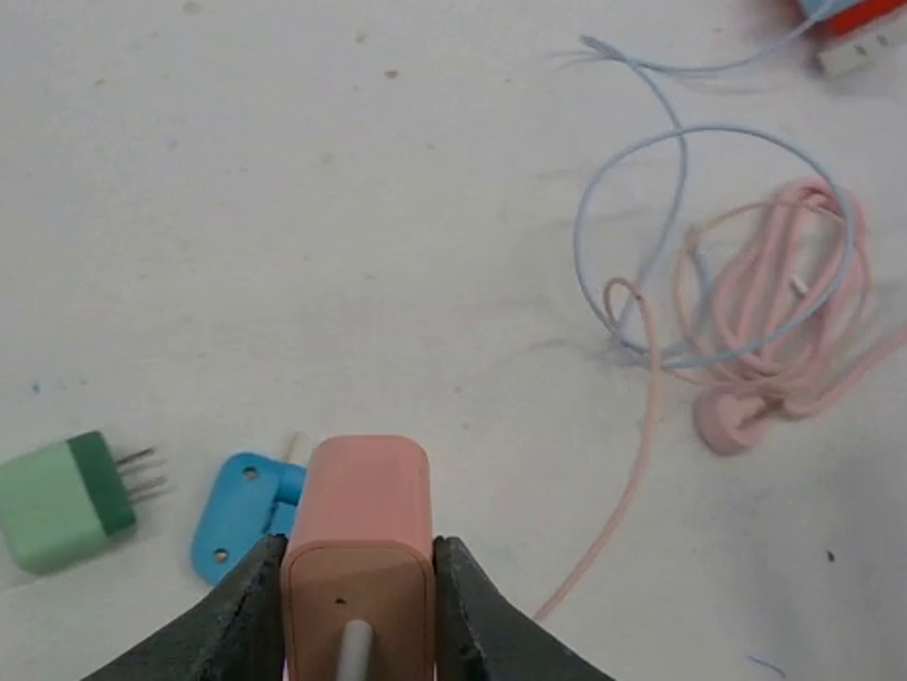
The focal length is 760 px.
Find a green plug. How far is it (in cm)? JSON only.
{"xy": [61, 499], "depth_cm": 27.7}
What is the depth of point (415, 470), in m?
0.15
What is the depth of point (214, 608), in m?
0.11
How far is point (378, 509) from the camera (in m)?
0.14
